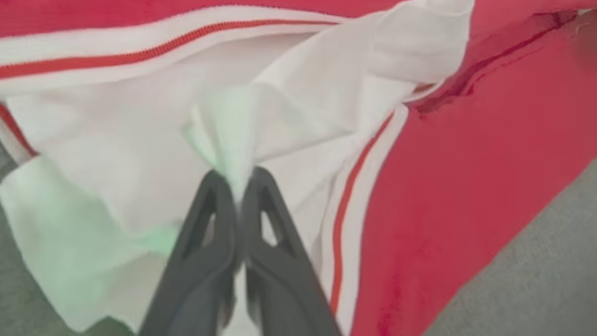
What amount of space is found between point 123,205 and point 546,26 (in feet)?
1.096

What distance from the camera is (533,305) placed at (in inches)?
10.53

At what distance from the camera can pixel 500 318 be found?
0.823 feet

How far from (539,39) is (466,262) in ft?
0.628

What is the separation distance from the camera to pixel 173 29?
0.570ft

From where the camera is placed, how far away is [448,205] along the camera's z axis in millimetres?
239

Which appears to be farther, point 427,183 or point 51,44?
point 427,183

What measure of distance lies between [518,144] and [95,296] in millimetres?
239

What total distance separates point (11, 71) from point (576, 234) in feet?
1.002

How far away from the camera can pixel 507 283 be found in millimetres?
260

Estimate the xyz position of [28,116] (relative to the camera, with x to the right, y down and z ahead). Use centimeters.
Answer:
(-8.4, -1.6, 14.3)

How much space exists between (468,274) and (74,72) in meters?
0.193

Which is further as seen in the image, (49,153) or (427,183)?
(427,183)

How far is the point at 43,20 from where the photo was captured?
15.0 centimetres

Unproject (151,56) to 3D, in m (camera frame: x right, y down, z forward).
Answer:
(-0.052, -0.039, 0.165)

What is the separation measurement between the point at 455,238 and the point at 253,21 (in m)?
0.134

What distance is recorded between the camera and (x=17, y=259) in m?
0.140

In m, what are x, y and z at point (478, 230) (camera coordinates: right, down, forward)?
(0.085, 0.028, 0.251)

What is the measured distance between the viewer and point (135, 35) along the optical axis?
0.538 feet

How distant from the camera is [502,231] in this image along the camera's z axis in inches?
10.41
